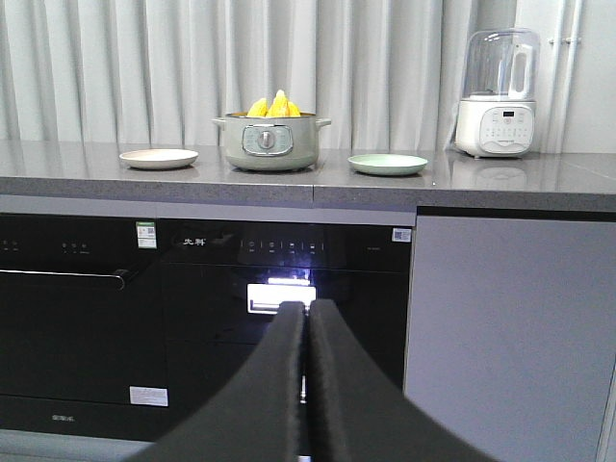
Query: 16 cm wide hole, the white blender pass or not
Answer yes or no.
Result: no
Query: Identify the one closer to the camera: the pale green pot or the white blender.
Result: the pale green pot
Query: Give me a length estimate for the white blender. Answer in cm.
Result: 36 cm
